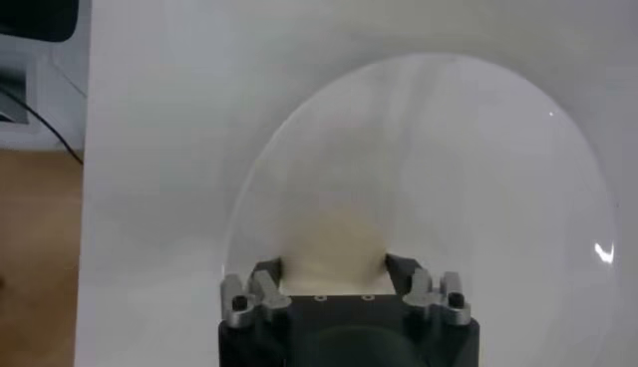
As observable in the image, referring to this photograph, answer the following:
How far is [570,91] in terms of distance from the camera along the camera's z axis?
279mm

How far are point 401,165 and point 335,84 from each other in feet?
0.258

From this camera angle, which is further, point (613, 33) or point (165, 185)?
point (613, 33)

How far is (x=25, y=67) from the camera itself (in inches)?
25.69

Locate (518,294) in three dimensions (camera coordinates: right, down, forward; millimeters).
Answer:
(166, 88, 273)

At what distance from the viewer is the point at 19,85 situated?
0.658 m

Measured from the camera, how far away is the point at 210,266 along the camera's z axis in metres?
0.233

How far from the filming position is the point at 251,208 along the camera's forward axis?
0.718ft

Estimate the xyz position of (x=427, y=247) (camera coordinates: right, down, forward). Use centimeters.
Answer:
(8.3, 4.5, 25.6)

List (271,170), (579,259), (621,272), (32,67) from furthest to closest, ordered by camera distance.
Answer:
(32,67) > (621,272) > (579,259) > (271,170)

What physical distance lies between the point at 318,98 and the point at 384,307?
13.1 centimetres

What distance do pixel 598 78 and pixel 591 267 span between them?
6.42 inches

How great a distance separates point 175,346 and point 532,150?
30.6 centimetres

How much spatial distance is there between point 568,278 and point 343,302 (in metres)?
0.229

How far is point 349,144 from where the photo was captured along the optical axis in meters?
0.233

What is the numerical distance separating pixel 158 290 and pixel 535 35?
0.356 m

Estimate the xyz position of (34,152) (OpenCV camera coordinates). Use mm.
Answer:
(-672, -88, 760)

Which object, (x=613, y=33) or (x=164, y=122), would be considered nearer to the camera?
(x=164, y=122)

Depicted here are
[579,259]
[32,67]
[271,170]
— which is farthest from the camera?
[32,67]

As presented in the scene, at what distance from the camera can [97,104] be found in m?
0.216

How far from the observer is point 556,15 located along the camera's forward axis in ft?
0.895

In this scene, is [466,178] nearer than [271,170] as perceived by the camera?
No

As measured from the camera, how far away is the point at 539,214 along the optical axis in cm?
26.8
